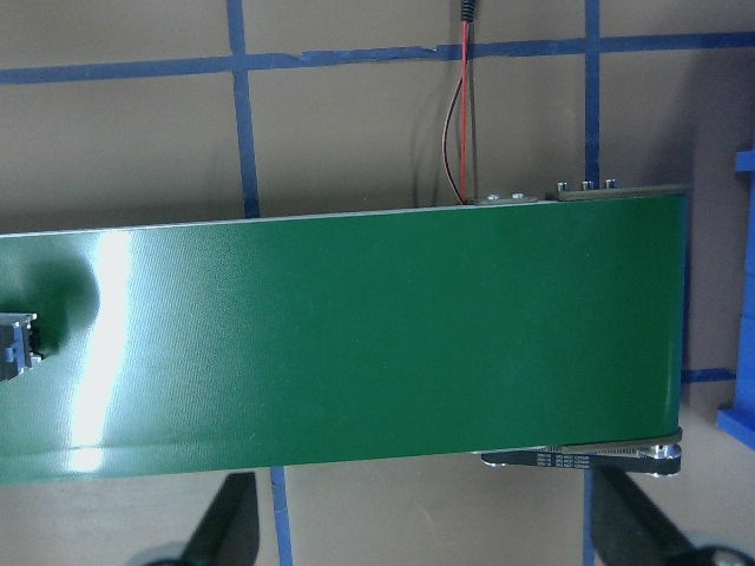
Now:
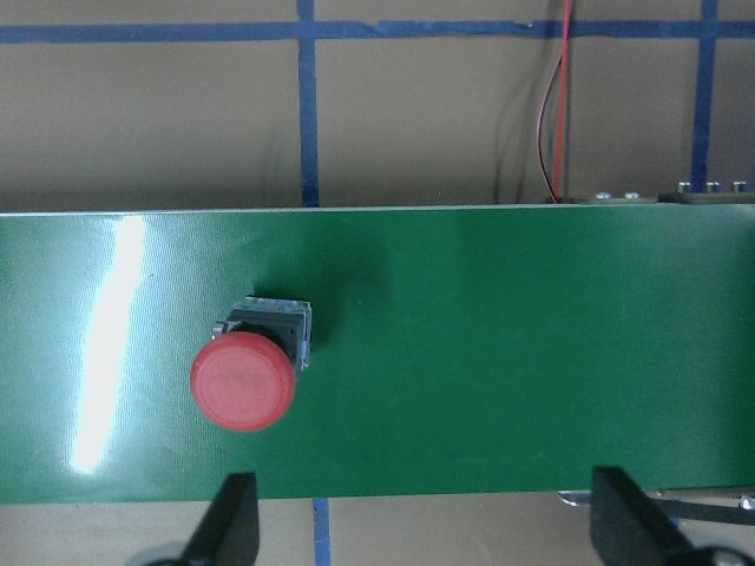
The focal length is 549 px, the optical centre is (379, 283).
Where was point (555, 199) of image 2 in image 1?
[461, 201]
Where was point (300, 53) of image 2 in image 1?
[235, 83]
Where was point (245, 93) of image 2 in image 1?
[189, 120]
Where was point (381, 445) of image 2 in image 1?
[316, 421]
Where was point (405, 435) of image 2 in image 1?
[336, 411]
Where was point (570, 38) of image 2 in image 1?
[469, 59]
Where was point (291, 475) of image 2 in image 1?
[241, 451]
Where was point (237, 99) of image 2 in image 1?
[182, 126]
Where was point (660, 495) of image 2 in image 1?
[559, 452]
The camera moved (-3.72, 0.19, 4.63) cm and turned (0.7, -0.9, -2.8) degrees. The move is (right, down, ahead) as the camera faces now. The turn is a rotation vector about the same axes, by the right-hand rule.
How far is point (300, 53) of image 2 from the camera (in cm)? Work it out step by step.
In image 1: (235, 83)
Lens distortion: small
Without the rotation = (235, 83) rotated by (-0.7, 0.9, 2.8) degrees = (254, 85)
Shift in x = 254 - 300 = -46 px
Pixels from centre = 254 - 379 = -125 px
Depth = (focal length * move right - pixels from centre * move ahead) / shift = (549 * (-3.72) - (-125) * 4.63) / (-46) = (-2042.28 - (-578.75)) / (-46) = -1463.53 / (-46) = 31.8 cm
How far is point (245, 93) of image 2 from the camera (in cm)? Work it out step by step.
In image 1: (189, 120)
Lens distortion: small
Without the rotation = (189, 120) rotated by (-0.7, 0.9, 2.8) degrees = (207, 119)
Shift in x = 207 - 245 = -38 px
Pixels from centre = 207 - 379 = -172 px
Depth = (focal length * move right - pixels from centre * move ahead) / shift = (549 * (-3.72) - (-172) * 4.63) / (-38) = (-2042.28 - (-796.36)) / (-38) = -1245.92 / (-38) = 32.8 cm
